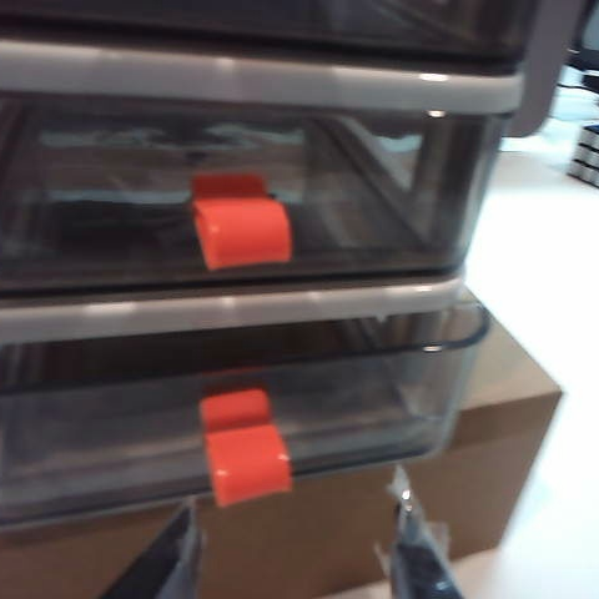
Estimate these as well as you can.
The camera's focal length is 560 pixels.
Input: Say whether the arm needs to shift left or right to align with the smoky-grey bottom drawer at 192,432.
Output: left
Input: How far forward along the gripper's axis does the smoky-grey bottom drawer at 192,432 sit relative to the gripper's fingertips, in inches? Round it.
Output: 2
